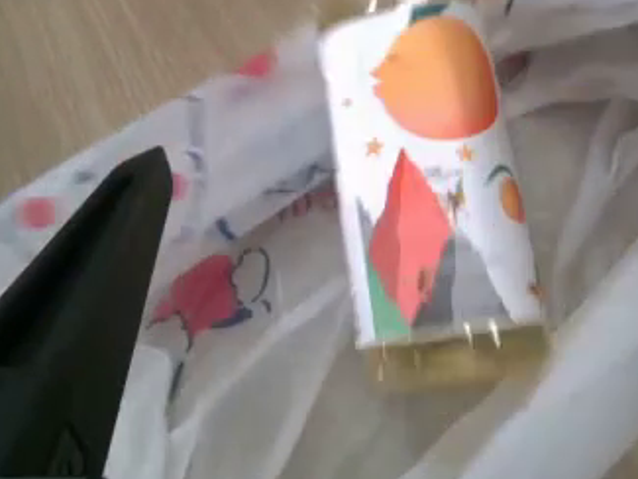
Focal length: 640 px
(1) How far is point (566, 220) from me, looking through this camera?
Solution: Point (566, 220) sits 22 cm from the camera.
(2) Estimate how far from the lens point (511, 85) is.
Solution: The range from the camera to point (511, 85) is 25 cm.
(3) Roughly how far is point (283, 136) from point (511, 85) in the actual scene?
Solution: The straight-line distance between point (283, 136) and point (511, 85) is 9 cm.
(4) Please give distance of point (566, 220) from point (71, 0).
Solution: The actual distance between point (566, 220) and point (71, 0) is close to 34 cm.
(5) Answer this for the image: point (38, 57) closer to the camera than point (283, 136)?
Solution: nope
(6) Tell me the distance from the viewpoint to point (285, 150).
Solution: Looking through the camera, point (285, 150) is about 25 cm away.
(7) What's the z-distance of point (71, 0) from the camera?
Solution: The depth at point (71, 0) is 41 cm.
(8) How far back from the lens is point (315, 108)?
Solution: The camera is separated from point (315, 108) by 24 cm.
